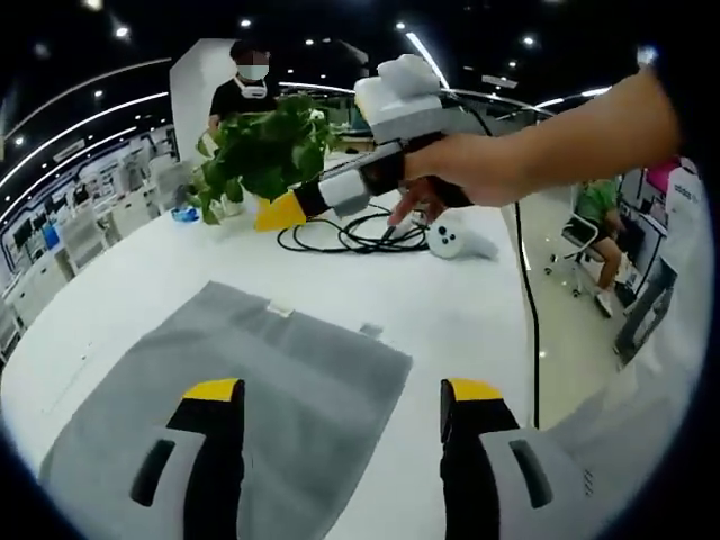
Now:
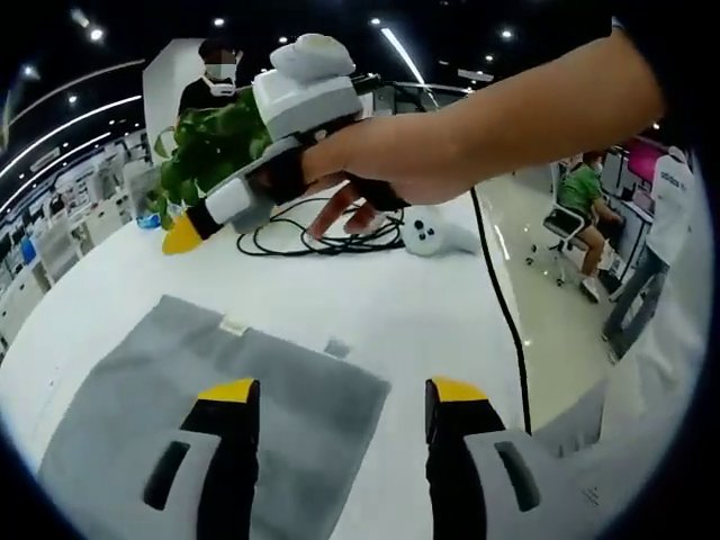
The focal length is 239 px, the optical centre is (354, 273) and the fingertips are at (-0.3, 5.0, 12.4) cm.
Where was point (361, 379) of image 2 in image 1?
[389, 355]
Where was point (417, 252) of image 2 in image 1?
[441, 255]
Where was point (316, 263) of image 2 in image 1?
[352, 260]
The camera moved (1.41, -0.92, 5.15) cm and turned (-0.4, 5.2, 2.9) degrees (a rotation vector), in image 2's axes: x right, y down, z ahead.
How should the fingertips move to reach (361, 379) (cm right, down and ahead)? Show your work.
Same point in image 1: (389, 355)
Lens distortion: too large to triangulate
Depth by eye ≈ 20.1 cm
Right of the camera ≈ 0.7 cm
Down from the camera ≈ 9.6 cm
From the fingertips = (right, down, depth) − fingertips = (0.7, 9.6, 20.1) − (-0.3, 5.0, 12.4) = (1.0, 4.6, 7.7) cm
Is that point where the fingertips would close? no
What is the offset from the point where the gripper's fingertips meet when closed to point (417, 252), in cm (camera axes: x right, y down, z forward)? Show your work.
Same point in image 1: (441, 255)
Lens distortion: small
Corrected for the turn = (441, 255) rotated by (0.4, -5.2, -2.9) degrees = (416, 250)
Shift in y = 250 − 252 = -2 px, too small to triangulate
Depth by eye ≈ 35.5 cm
Right of the camera ≈ 9.7 cm
Down from the camera ≈ -3.3 cm
From the fingertips = (right, down, depth) − fingertips = (9.7, -3.3, 35.5) − (-0.3, 5.0, 12.4) = (10.0, -8.3, 23.1) cm
Is that point where the fingertips would close? no
